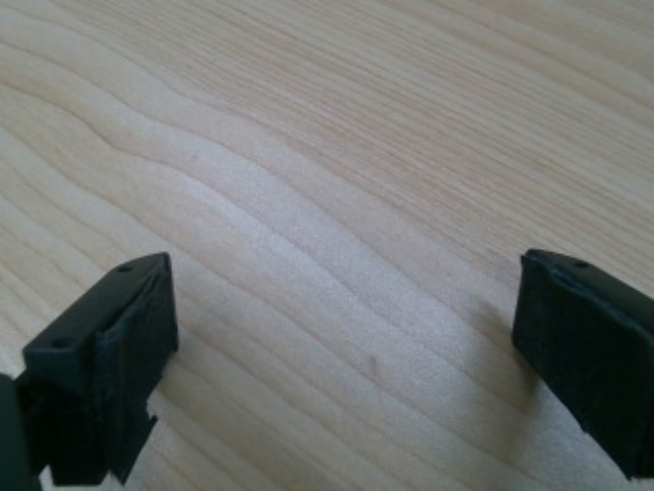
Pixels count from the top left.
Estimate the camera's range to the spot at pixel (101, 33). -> 14.8 centimetres
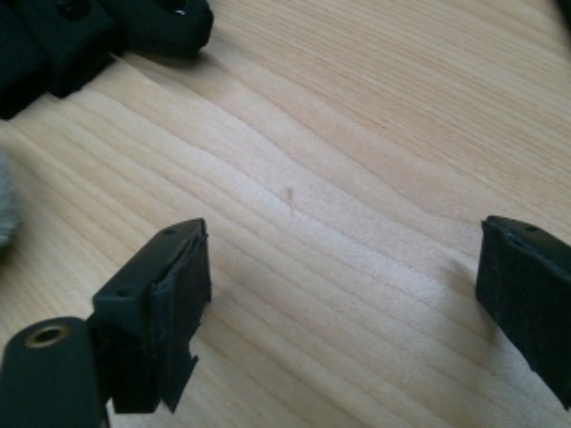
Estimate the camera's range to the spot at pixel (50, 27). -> 14.1 centimetres
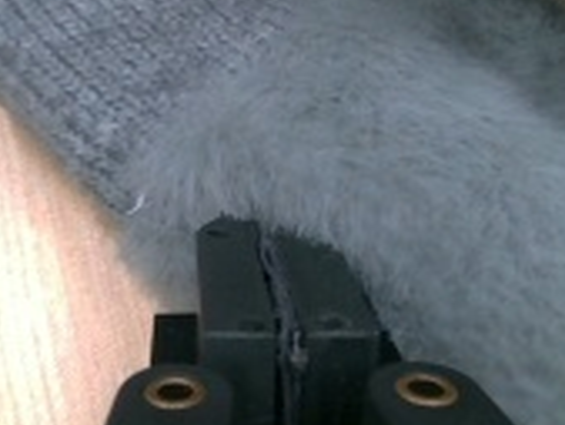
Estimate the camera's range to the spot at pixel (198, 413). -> 6.6 centimetres
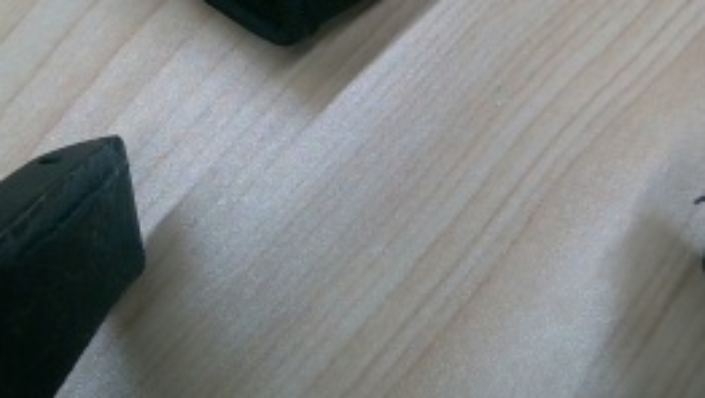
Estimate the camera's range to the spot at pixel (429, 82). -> 10.7 centimetres
